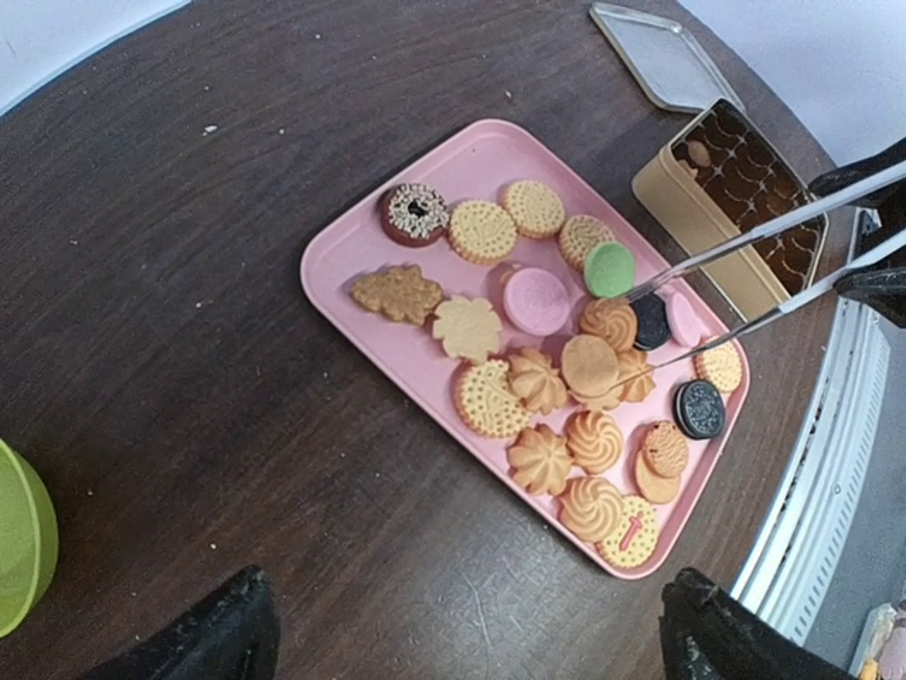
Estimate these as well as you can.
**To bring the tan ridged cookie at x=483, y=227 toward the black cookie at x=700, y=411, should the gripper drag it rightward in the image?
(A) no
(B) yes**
(B) yes

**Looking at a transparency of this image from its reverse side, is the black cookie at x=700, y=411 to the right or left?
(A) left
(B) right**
(A) left

